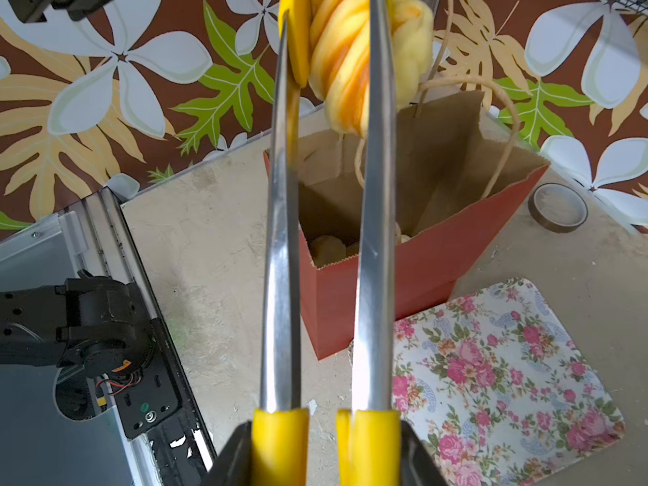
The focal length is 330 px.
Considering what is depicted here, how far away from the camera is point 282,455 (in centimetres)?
7.1

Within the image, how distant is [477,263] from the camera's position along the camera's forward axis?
516 mm

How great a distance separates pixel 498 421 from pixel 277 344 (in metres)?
0.444

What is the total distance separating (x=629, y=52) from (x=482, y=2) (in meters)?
0.263

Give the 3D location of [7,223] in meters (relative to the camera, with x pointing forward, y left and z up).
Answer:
(0.531, 0.523, 0.029)

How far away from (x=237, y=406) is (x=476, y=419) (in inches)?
12.07

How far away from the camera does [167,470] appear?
1.258ft

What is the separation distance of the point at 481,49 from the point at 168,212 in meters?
0.677

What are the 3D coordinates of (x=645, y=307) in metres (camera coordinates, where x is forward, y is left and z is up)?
(0.485, -0.474, -0.089)

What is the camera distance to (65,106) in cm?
46.8

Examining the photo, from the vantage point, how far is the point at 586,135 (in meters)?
0.580

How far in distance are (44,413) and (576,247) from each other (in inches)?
31.75

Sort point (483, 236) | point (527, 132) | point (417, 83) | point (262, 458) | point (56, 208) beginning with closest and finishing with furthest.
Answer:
1. point (262, 458)
2. point (417, 83)
3. point (483, 236)
4. point (56, 208)
5. point (527, 132)

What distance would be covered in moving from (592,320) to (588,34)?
40.6 centimetres

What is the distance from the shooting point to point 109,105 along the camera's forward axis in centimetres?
50.1

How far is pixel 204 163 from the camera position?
0.685 meters

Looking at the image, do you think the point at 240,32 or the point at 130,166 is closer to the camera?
the point at 240,32

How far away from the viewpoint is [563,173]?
62.9 centimetres

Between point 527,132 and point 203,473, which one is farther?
point 527,132

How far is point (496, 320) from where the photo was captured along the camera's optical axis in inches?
18.48

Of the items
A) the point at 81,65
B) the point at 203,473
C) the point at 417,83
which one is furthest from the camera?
the point at 81,65

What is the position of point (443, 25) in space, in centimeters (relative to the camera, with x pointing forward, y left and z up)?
(72.3, -25.8, 43.7)

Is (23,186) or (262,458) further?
(23,186)
